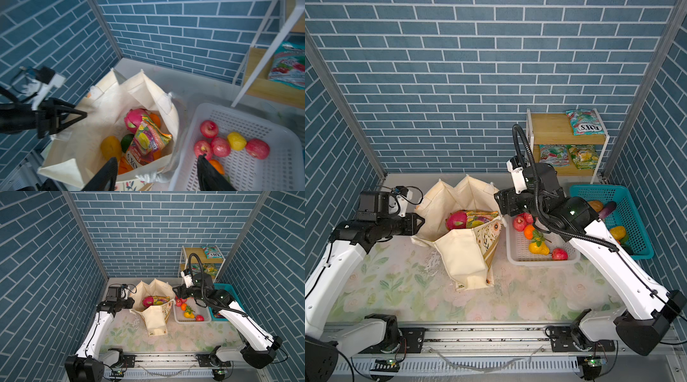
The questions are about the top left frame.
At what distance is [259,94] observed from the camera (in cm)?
31.1

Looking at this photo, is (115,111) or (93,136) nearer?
(93,136)

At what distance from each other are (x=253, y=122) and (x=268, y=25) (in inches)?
11.33

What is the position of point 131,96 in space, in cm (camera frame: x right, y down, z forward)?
(-8.5, -1.0, 38.2)

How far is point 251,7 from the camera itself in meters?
0.329

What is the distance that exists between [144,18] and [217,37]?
347 millimetres

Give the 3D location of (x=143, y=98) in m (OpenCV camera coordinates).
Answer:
(-0.036, -0.005, 0.341)

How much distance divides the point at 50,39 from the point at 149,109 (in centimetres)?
56.6

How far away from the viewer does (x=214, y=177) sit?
0.220 ft

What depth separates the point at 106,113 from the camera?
0.376 metres

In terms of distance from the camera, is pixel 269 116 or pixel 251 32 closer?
pixel 251 32

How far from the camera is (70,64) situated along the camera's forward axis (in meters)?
0.599

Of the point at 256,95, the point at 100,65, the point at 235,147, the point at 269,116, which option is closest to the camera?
the point at 256,95

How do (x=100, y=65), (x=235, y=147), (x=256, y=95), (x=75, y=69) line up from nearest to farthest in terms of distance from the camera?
(x=256, y=95)
(x=235, y=147)
(x=75, y=69)
(x=100, y=65)

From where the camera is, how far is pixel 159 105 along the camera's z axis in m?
0.259

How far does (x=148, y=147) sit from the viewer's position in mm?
300

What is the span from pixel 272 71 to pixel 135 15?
59.4 centimetres

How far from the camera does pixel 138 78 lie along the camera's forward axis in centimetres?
27.6

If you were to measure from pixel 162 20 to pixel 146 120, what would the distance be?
0.435 m

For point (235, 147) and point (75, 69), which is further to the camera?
point (75, 69)

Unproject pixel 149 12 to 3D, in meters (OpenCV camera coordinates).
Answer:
(-0.026, -0.378, 0.496)

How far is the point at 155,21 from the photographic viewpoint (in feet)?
1.691

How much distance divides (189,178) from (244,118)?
0.854ft
